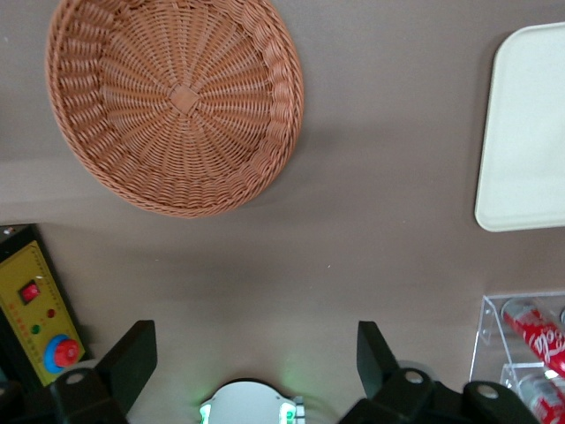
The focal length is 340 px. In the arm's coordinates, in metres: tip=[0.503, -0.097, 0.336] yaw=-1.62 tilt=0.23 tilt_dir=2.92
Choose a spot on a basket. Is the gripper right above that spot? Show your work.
Basket: pixel (176, 102)
Going straight down, the gripper lands at: (282, 170)
Offset right in the image ≈ -0.137 m
Offset up in the image ≈ 0.080 m
Image right, in the arm's axes = (cos(yaw), sin(yaw)) = (cos(-1.62), sin(-1.62)) = (-0.049, -0.999)
Image up, in the arm's axes = (-sin(yaw), cos(yaw)) = (0.999, -0.049)
Move = offset right · image right + offset up · image up = -0.137 · (-0.049, -0.999) + 0.080 · (0.999, -0.049) = (0.087, 0.133) m
New position = tip + move = (0.503, -0.097) + (0.087, 0.133) = (0.590, 0.036) m
Length of the move = √(0.087² + 0.133²) = 0.159 m
Lined up (within 0.02 m)? 0.159 ≥ 0.02, so no
